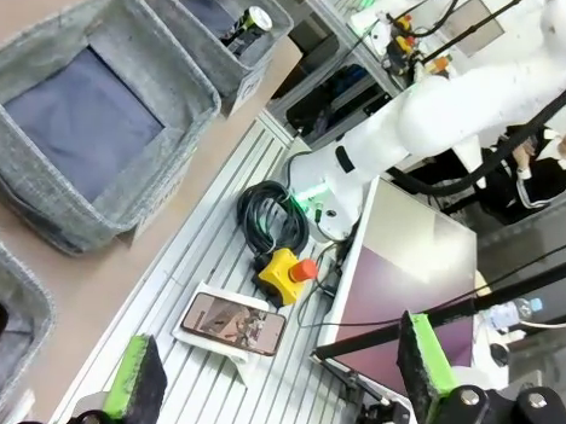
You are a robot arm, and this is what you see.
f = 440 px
[INFO] the surface at (498, 321) depth estimate (cm): 117.2
[INFO] the surface at (226, 248) depth estimate (cm): 77.8
[INFO] the surface at (44, 45) depth estimate (cm): 39.9
[INFO] the surface at (287, 32) depth estimate (cm): 84.1
[INFO] the surface at (120, 29) depth estimate (cm): 53.5
